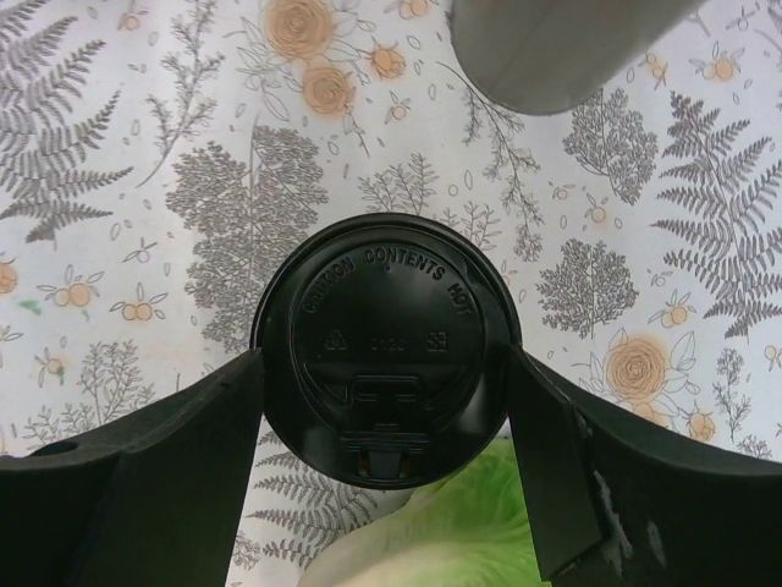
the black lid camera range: 146 millimeters
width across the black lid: 78 millimeters
